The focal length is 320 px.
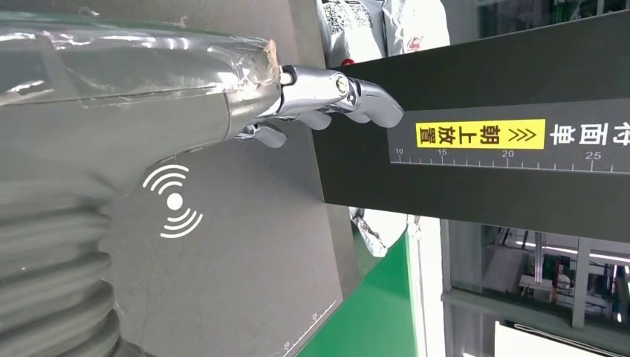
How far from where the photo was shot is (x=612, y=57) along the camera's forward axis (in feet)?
0.616

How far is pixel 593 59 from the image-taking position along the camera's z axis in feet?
0.632

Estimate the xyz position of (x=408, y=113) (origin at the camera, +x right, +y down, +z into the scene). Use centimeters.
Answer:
(8.1, -5.4, 27.7)

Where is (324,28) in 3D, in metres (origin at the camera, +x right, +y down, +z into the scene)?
(0.010, -0.169, 0.366)

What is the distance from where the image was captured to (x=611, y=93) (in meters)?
0.193

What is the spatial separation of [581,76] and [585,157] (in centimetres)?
5.3

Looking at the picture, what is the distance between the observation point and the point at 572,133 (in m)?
0.211

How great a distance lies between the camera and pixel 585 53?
0.637 ft

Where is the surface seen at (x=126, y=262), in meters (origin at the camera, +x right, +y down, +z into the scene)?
(-0.124, 0.057, 0.208)

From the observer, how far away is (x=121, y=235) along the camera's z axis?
0.205m

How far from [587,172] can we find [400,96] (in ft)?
0.472

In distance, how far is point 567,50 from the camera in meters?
0.199

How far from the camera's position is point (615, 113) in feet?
0.640

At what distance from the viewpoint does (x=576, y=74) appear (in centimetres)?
20.0
